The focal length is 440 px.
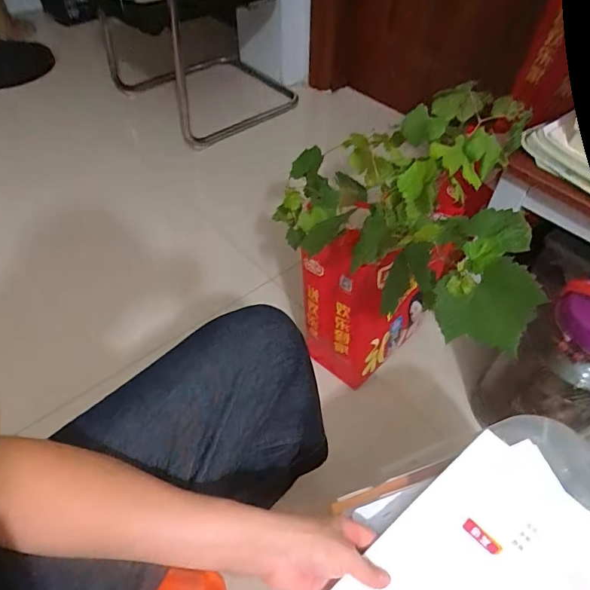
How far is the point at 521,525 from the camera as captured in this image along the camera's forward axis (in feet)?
1.398

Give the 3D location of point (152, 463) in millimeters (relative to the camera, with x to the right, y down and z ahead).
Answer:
(-129, 153, 395)

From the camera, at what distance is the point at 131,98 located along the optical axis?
1417 mm

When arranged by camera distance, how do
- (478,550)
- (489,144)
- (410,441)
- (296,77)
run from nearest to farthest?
(478,550), (489,144), (410,441), (296,77)

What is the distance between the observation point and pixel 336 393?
0.924 m

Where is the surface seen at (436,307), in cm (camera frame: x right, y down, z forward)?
(14.3, 1.2, 45.1)

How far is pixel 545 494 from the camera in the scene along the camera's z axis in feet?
1.448

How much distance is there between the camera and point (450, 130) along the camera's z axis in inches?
29.79

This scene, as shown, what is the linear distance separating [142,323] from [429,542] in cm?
110.9

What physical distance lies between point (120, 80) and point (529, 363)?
1.856m

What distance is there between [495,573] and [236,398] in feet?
0.953

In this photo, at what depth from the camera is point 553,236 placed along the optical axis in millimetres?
880

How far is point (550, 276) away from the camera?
36.59 inches

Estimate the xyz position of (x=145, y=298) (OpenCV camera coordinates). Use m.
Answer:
(-0.463, 0.010, 1.351)

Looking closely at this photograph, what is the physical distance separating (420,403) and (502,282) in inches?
19.69

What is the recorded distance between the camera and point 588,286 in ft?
2.102

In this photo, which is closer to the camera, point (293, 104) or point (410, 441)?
point (410, 441)

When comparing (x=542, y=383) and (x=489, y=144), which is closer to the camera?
(x=489, y=144)

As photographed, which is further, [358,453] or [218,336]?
[358,453]

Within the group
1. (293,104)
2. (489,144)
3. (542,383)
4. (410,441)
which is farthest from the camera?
(293,104)

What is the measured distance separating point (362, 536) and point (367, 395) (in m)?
0.510

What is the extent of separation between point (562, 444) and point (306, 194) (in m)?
0.610

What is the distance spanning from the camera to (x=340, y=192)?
0.742 m
